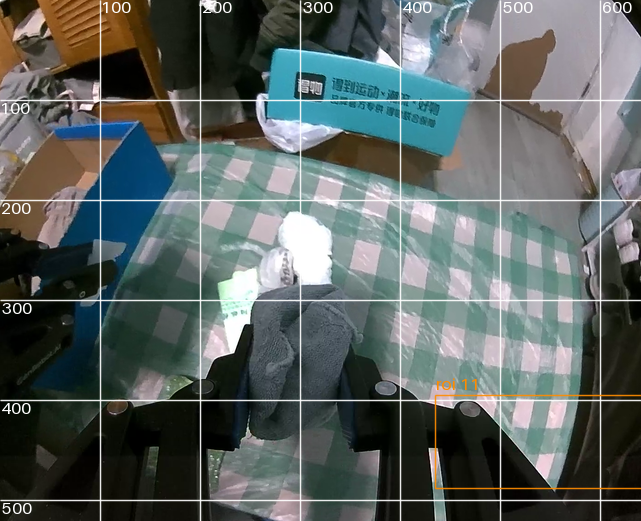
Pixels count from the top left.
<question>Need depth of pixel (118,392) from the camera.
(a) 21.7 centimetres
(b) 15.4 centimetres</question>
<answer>a</answer>
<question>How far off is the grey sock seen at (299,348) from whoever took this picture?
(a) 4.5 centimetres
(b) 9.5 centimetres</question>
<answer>b</answer>
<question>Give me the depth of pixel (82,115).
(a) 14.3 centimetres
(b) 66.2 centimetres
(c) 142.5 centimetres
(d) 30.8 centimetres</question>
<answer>b</answer>
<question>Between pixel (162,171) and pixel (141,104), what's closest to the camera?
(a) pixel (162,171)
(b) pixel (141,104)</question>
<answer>a</answer>
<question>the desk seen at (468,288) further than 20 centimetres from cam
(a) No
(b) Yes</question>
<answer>b</answer>
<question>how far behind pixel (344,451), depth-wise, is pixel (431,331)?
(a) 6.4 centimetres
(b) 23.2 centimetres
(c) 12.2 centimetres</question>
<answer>a</answer>
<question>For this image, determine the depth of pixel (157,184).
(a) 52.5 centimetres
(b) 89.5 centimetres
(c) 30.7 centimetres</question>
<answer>c</answer>
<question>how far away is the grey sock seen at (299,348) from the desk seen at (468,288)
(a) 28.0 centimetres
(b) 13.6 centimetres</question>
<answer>a</answer>
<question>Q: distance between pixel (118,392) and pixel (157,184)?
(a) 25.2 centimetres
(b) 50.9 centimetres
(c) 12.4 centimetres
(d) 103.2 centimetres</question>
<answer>a</answer>
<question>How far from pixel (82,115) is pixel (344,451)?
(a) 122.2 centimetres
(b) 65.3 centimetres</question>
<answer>a</answer>
